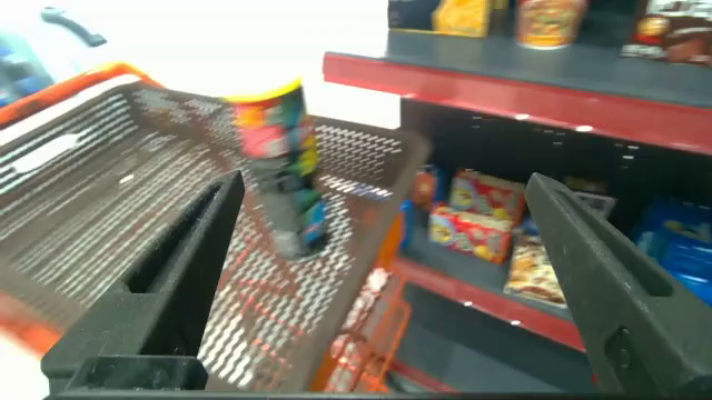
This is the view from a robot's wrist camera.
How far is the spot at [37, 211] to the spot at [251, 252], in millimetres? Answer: 325
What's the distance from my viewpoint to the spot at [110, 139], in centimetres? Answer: 58.6
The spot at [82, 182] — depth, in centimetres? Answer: 52.8
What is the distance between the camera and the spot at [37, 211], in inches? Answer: 19.6
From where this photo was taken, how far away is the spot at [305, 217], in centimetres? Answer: 40.3
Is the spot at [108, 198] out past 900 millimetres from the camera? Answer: No
